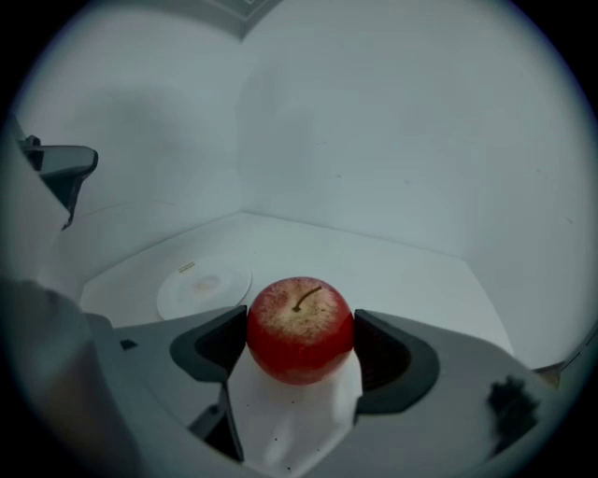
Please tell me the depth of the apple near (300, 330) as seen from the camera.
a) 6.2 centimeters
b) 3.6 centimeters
a
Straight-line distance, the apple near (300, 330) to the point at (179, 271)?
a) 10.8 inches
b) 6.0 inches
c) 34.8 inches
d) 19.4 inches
a
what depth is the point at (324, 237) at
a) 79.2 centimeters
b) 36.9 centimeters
b
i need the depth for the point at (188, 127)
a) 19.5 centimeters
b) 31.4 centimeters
b
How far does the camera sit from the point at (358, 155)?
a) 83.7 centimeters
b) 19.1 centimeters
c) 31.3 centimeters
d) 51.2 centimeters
c
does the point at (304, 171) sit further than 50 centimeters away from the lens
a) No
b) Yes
a
